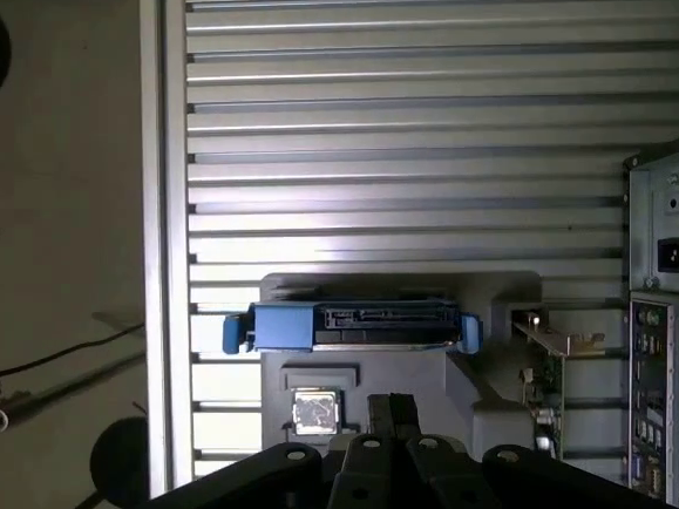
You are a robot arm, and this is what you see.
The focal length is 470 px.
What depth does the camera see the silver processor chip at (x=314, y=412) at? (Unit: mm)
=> About 346 mm.
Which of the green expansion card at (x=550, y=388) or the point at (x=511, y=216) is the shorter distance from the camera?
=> The green expansion card at (x=550, y=388).
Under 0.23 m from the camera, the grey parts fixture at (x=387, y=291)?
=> No.
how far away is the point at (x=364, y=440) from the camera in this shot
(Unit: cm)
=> About 12.1 cm.
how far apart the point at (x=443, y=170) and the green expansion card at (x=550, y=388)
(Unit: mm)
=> About 176 mm.
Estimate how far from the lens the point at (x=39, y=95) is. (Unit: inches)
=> About 48.3 in.
